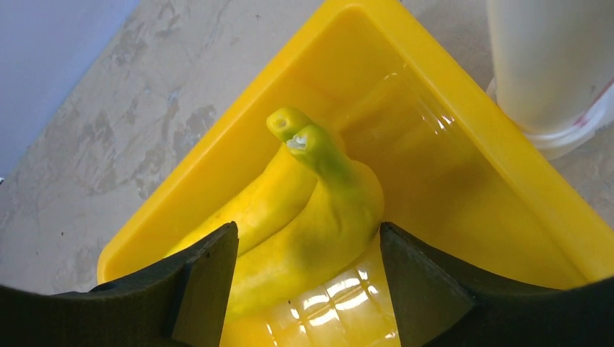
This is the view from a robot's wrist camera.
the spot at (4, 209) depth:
53 cm
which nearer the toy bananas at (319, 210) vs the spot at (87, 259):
The toy bananas at (319, 210)
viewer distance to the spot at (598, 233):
8 cm
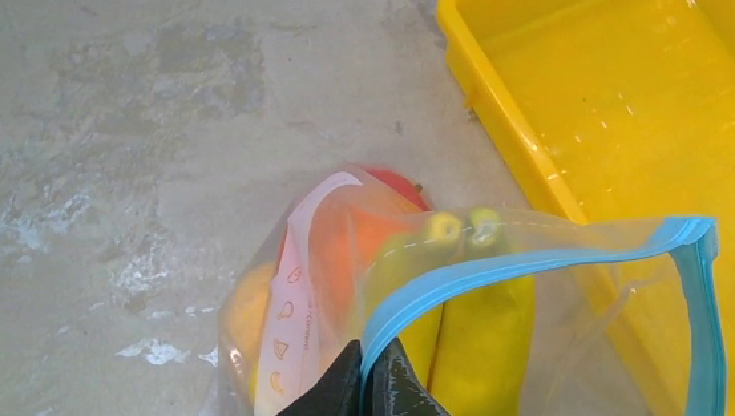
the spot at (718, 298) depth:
38 cm
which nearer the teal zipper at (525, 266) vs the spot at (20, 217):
The teal zipper at (525, 266)
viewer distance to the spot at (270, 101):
41 cm
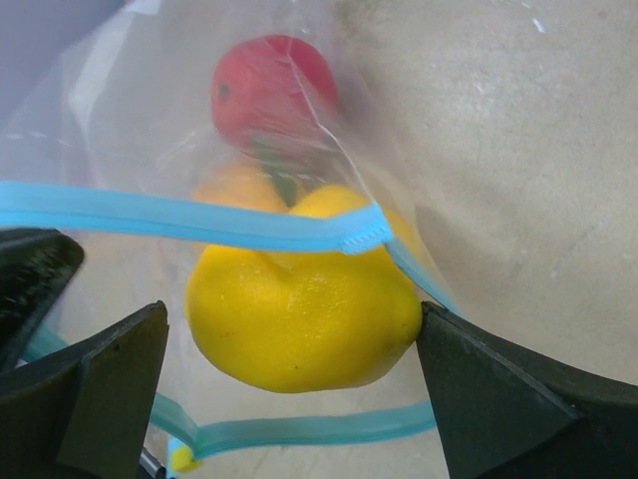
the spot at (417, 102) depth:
26 cm
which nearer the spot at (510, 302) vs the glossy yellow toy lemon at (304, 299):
The glossy yellow toy lemon at (304, 299)
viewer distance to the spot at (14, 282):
10 cm
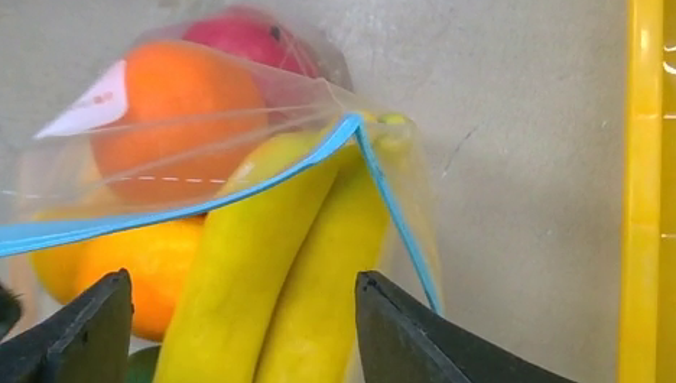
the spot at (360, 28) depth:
35 cm
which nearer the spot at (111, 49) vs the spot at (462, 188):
The spot at (462, 188)
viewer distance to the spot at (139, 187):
22 cm
